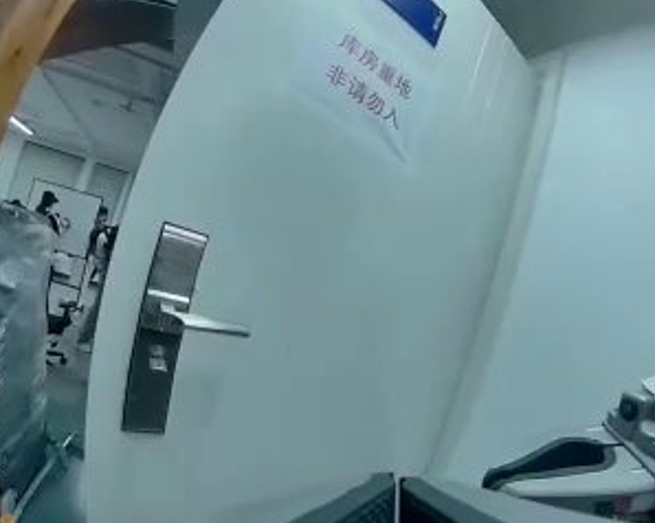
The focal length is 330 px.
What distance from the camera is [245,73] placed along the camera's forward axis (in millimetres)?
527

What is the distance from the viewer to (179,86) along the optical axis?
483 mm

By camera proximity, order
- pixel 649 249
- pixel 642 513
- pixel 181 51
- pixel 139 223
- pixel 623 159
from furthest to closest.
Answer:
pixel 181 51
pixel 623 159
pixel 649 249
pixel 139 223
pixel 642 513

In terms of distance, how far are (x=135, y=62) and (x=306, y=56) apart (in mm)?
2737

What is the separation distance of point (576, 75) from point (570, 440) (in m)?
1.16

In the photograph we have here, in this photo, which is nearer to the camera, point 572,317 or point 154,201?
point 154,201

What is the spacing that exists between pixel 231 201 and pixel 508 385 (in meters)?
0.77

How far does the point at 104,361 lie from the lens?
1.499 ft

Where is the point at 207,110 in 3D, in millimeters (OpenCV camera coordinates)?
(-187, -233, 507)

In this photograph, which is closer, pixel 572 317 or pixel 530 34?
pixel 572 317

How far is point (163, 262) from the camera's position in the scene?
48.9 centimetres

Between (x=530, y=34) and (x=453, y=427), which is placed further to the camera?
(x=530, y=34)

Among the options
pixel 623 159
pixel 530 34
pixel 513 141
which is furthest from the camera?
pixel 530 34

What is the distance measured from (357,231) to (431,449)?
26.31 inches

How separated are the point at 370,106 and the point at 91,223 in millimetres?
4419

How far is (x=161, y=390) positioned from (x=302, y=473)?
13.74 inches

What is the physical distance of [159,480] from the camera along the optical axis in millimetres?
493

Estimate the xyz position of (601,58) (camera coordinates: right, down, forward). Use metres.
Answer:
(0.811, -0.693, 0.774)

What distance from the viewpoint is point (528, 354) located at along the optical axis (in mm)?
720

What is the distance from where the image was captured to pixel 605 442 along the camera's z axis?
0.16 meters

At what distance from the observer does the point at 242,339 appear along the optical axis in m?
0.56

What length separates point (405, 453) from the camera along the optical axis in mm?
775

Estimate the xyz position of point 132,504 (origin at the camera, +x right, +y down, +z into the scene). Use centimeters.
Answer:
(-36.6, 40.4, 46.8)
